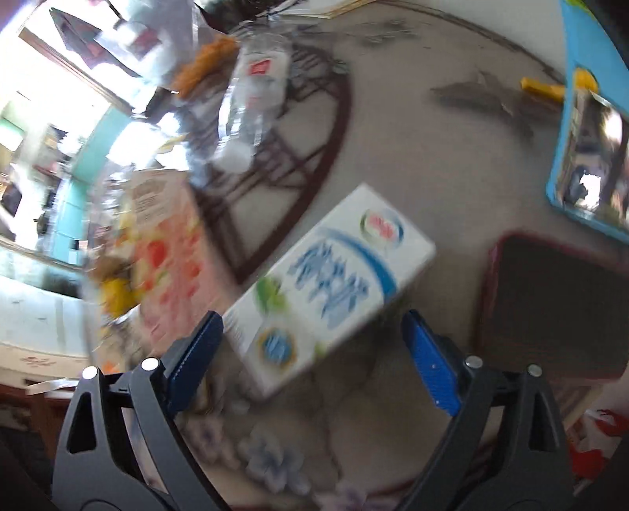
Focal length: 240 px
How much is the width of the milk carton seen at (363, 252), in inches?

About 2.0 inches.

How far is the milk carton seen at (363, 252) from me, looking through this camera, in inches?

About 4.3 inches.

